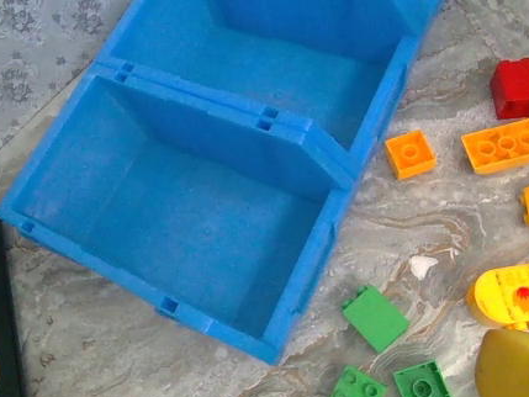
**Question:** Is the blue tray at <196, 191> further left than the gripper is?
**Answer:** Yes.

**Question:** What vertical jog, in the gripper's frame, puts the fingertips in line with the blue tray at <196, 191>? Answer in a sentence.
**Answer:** The TCP, moving up or down in the gripper's own frame to center on the blue tray at <196, 191>, needs to go 14.1 cm down.

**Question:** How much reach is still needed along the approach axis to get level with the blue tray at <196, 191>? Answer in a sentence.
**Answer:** The along-axis distance from the fingertips to the blue tray at <196, 191> works out to 34.7 cm.

